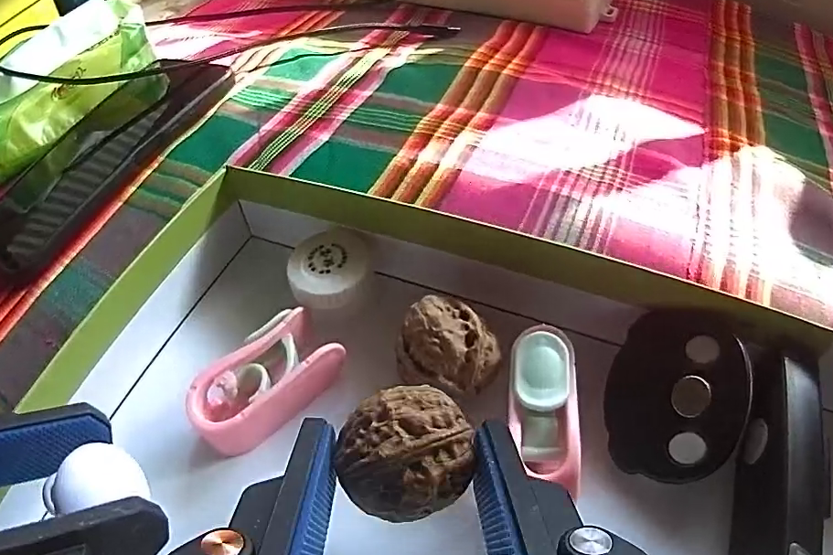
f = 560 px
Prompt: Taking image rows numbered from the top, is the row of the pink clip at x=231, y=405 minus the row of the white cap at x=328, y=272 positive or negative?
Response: Positive.

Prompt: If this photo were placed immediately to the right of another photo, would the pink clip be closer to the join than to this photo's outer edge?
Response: Yes.

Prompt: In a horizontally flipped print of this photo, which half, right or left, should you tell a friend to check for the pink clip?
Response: Right.

